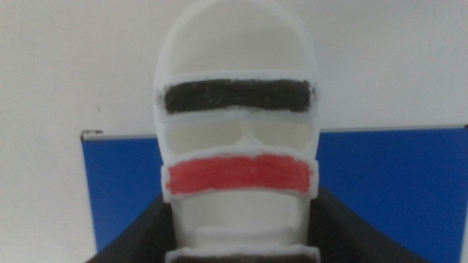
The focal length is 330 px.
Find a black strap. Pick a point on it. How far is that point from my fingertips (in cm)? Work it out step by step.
Where the fingertips would meet: pixel (248, 212), depth ≈ 11.9 cm
Black strap: pixel (238, 95), depth ≈ 8.3 cm
Forward = object depth - fingertip depth = 8.3 - 11.9 = -3.6 cm
Right of the fingertips ≈ -0.4 cm
Down from the fingertips ≈ -3.8 cm
Distance = √(forward² + right² + down²) = √((-3.6)² + (-0.4)² + (-3.8)²) = 5.2 cm
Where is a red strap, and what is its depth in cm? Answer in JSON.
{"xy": [240, 175], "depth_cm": 8.1}
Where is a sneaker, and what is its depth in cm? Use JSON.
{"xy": [235, 139], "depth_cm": 8.5}
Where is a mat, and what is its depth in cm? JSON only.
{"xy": [387, 182], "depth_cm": 16.2}
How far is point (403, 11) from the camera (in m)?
0.15
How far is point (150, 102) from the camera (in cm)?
16.1
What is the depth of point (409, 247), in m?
0.17
